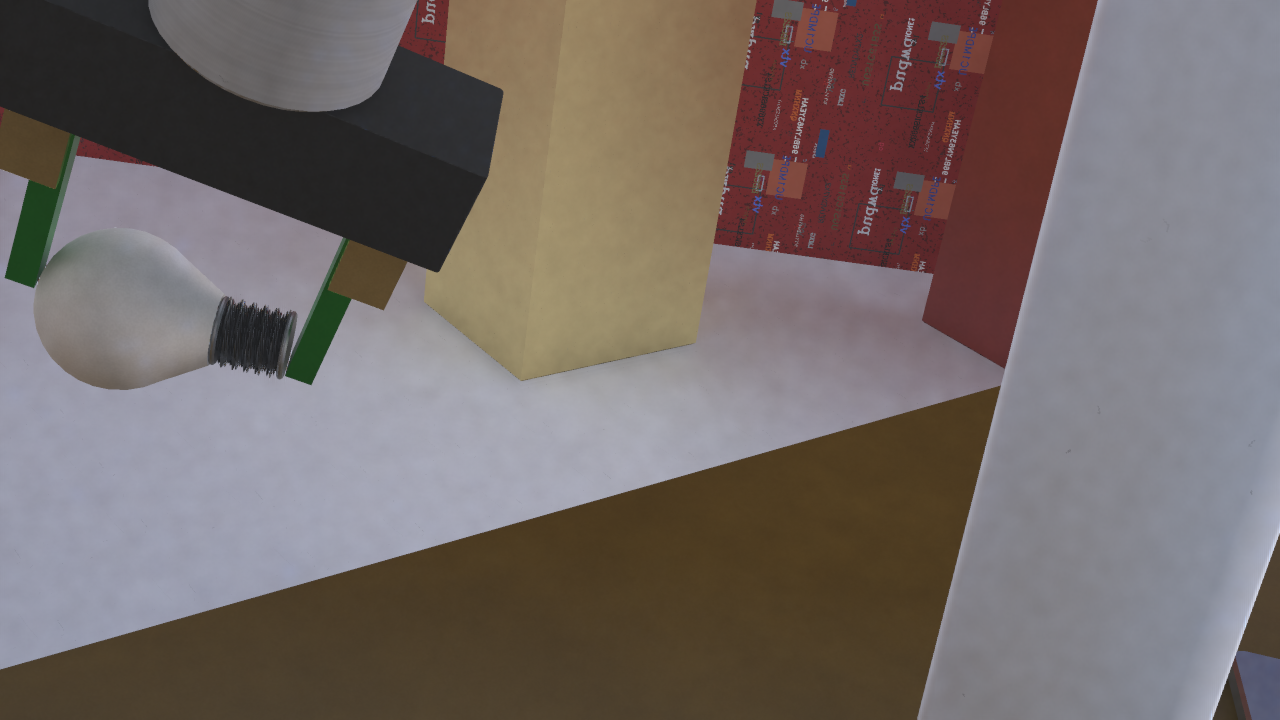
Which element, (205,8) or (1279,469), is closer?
(1279,469)

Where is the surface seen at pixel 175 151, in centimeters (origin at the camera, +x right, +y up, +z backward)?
(-13.9, 6.2, -44.6)

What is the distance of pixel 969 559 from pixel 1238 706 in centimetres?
50.6

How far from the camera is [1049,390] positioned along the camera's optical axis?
1.067 ft

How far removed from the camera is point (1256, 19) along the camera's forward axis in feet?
0.90

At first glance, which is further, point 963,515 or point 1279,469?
point 963,515

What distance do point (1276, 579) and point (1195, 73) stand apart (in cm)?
72.0

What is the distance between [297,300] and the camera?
2.56 metres

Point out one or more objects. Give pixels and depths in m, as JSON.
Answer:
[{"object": "bulb", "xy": [148, 315], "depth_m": 0.500}]

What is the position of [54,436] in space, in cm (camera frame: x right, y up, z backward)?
(-81.7, -10.7, -207.7)

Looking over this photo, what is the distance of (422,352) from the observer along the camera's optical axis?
2457mm

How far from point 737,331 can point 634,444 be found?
491 mm

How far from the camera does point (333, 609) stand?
2.491ft

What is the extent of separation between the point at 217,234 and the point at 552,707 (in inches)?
86.95

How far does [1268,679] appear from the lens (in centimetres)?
80.1

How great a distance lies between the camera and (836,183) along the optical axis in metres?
3.00

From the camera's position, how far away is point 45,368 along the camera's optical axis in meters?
2.24

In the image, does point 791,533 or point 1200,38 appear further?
point 791,533
